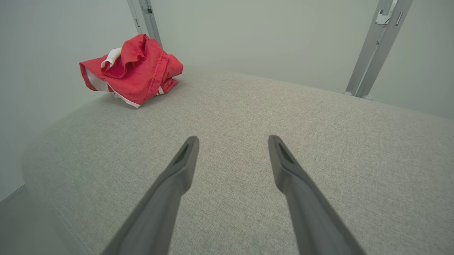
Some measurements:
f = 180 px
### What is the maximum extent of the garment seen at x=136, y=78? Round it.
8 inches or so.

